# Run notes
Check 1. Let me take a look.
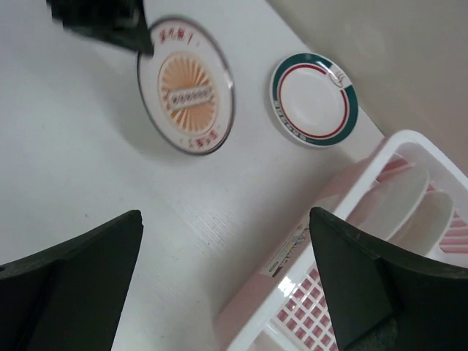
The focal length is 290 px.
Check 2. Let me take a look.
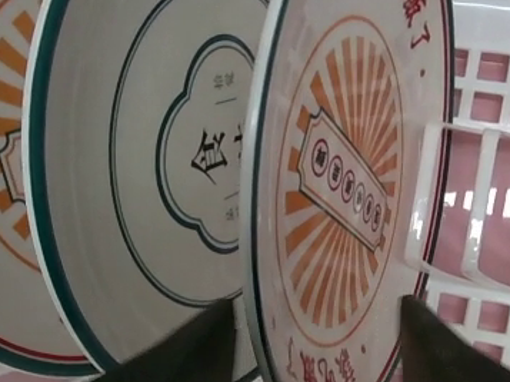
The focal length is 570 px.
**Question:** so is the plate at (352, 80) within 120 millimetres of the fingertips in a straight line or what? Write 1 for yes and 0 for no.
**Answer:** 1

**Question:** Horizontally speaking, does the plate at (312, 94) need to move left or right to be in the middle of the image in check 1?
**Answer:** left

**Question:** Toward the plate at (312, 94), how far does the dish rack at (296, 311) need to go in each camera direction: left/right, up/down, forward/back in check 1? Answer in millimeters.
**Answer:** right 49 millimetres, up 352 millimetres, forward 93 millimetres

